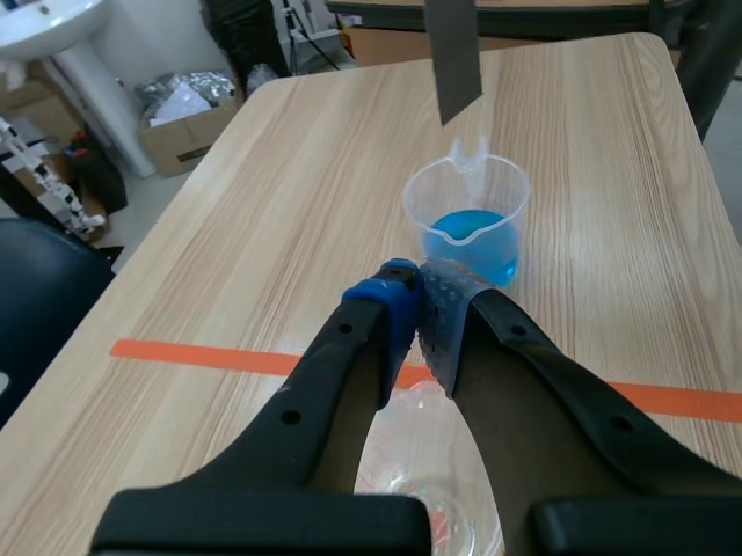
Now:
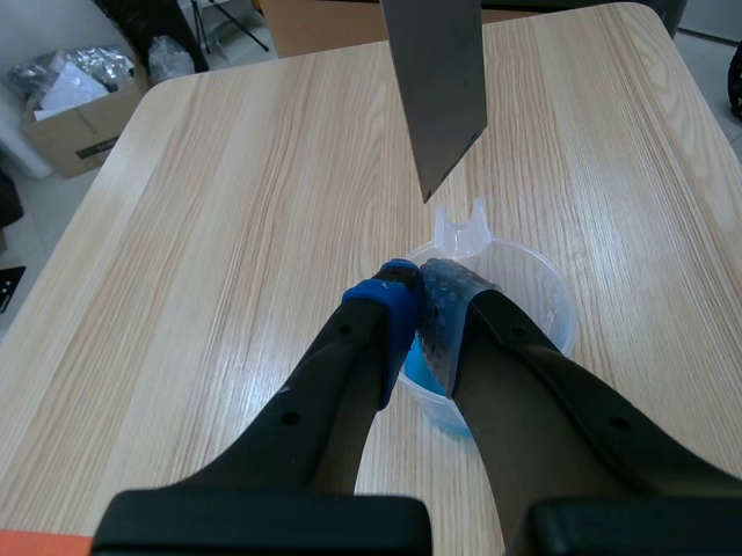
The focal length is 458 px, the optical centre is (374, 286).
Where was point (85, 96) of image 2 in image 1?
[191, 109]
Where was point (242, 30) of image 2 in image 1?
[330, 64]
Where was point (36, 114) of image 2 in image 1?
[151, 121]
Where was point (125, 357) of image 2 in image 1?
[226, 252]
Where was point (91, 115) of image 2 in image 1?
[194, 125]
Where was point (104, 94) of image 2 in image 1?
[207, 108]
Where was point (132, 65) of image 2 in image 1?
[233, 87]
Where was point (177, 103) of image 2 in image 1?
[278, 97]
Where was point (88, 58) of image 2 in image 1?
[199, 79]
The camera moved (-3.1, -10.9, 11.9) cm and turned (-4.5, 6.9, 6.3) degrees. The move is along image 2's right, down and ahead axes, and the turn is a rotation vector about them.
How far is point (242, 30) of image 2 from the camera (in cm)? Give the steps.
In image 1: (330, 64)
Lens distortion: small
With the camera's turn undone = (330, 64) rotated by (4.5, -6.9, -6.3) degrees = (242, 22)
Disparity in y = 22 - 30 = -8 px, too small to triangulate
Depth ≈ 230.4 cm
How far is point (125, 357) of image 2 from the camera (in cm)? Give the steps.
In image 1: (226, 252)
Lens distortion: small
With the camera's turn undone = (226, 252) rotated by (4.5, -6.9, -6.3) degrees = (156, 234)
Disparity in y = 234 - 357 = -123 px
Pixels from centre = 234 - 286 = -52 px
Depth = (focal length * move down - pixels from centre * move ahead) / disparity = (458 * (-10.9) - (-52) * 11.9) / (-123) = (-4992.2 - (-618.8)) / (-123) = -4373.4 / (-123) = 35.6 cm
